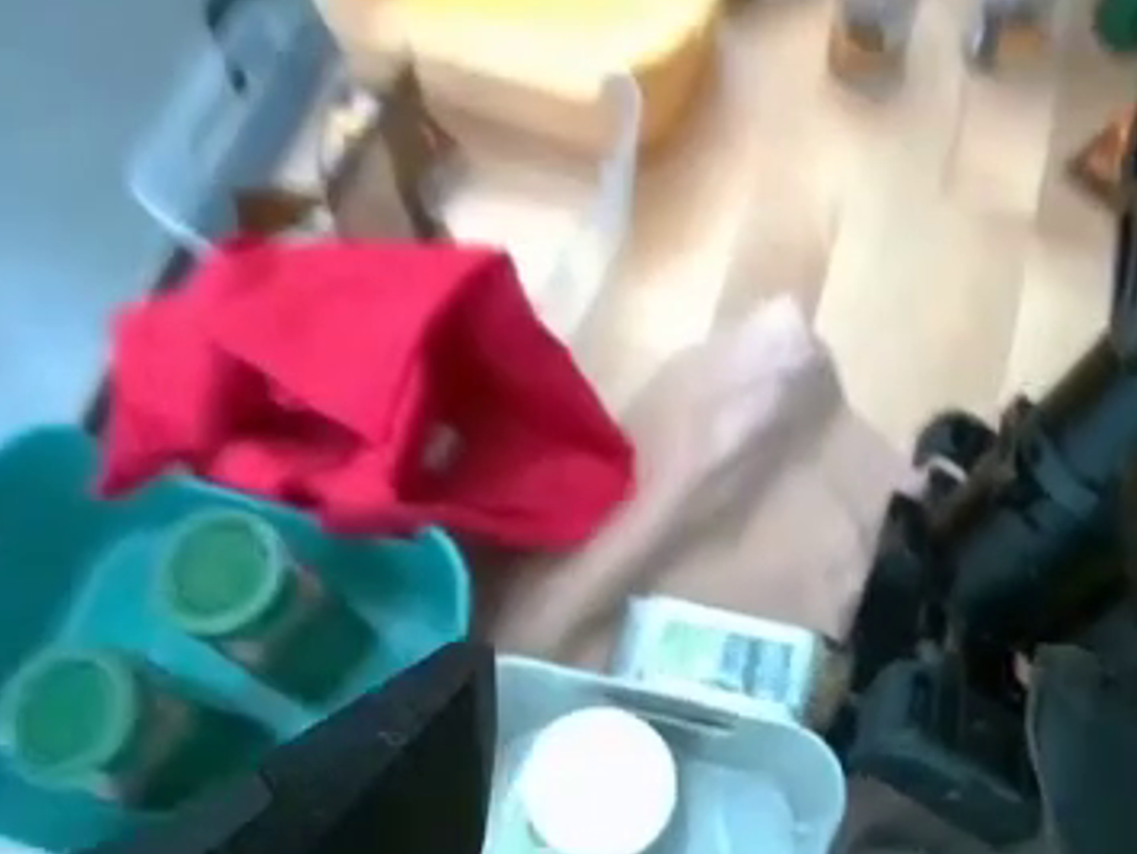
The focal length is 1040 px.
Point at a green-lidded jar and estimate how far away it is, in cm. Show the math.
Pixel: (245, 598)
Opposite edges: (218, 646), (300, 564)
Size in the image = √((300 − 218)² + (646 − 564)²) = 116 px
Actual size ≈ 3.7 cm
Depth = focal length × actual size / size in the image = 1040 × 3.7 / 116 = 33.2 cm
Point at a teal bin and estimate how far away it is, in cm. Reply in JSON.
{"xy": [33, 579], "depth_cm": 42.8}
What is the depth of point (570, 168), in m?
0.531
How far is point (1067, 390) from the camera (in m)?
0.298
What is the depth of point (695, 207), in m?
0.527
